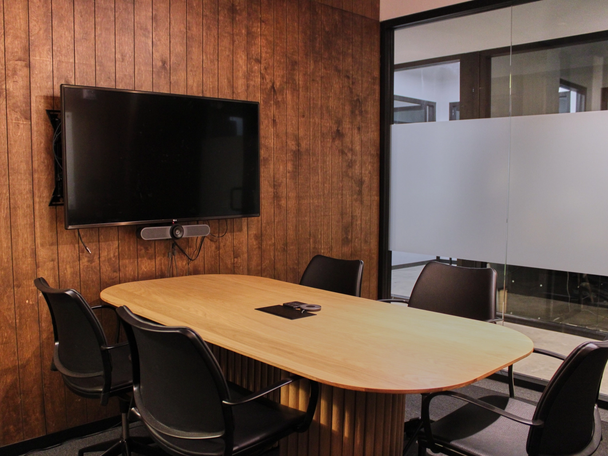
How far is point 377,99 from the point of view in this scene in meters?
4.85

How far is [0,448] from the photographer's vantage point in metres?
2.90

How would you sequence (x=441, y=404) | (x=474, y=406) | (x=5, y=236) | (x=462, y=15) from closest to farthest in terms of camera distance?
(x=474, y=406)
(x=5, y=236)
(x=441, y=404)
(x=462, y=15)

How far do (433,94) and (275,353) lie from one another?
10.3ft

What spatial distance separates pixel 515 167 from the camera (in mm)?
3946

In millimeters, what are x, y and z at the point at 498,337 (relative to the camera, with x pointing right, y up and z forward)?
(821, -462, 2279)

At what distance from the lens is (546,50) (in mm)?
3747

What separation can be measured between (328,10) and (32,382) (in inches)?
136

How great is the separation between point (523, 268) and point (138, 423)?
9.31ft

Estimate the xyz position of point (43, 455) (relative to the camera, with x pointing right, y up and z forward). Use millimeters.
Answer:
(-1442, -1258, 2955)

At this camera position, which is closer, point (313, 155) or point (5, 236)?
point (5, 236)

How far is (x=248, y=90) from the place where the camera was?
12.8 ft

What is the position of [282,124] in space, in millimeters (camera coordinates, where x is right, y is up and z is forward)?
(-163, 798, 4124)

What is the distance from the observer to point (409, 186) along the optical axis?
470 cm

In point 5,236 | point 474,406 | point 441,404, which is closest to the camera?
point 474,406

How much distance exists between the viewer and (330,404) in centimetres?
214

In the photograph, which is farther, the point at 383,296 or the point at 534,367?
the point at 383,296

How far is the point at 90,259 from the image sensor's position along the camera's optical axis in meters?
3.20

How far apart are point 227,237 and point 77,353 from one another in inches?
60.3

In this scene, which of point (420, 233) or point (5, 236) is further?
point (420, 233)

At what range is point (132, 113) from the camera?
3.20 meters

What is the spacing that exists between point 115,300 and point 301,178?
1904mm

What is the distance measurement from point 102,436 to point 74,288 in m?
0.90
